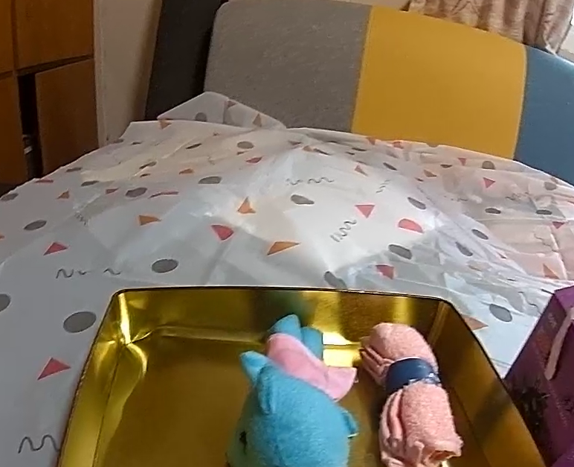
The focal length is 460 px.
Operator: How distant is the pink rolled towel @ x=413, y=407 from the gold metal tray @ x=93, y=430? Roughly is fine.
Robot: 205 millimeters
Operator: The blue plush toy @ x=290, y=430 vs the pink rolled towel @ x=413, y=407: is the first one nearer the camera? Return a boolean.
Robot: true
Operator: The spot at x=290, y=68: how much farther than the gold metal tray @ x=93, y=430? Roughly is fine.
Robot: 807 millimeters
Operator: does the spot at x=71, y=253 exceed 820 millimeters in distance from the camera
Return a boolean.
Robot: false
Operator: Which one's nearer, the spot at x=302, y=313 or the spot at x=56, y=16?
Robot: the spot at x=302, y=313
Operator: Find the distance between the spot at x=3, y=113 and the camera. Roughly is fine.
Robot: 1025 millimeters
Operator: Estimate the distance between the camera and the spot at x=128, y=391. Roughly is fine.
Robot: 297 millimeters
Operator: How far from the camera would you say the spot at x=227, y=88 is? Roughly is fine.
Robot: 1096 millimeters
